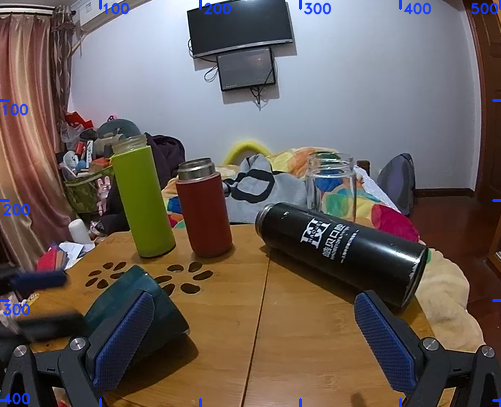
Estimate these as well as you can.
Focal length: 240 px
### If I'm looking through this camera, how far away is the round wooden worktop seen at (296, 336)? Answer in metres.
0.177

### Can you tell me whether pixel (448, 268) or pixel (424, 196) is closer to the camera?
pixel (448, 268)

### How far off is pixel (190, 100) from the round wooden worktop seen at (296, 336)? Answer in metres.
1.889

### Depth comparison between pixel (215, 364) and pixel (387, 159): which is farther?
pixel (387, 159)

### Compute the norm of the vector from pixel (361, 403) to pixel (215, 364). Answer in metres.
0.117

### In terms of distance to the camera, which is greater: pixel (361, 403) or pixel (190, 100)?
pixel (190, 100)

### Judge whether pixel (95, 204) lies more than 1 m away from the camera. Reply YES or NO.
YES.

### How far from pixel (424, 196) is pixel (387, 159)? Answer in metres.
0.568

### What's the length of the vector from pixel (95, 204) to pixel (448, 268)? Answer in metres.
2.082

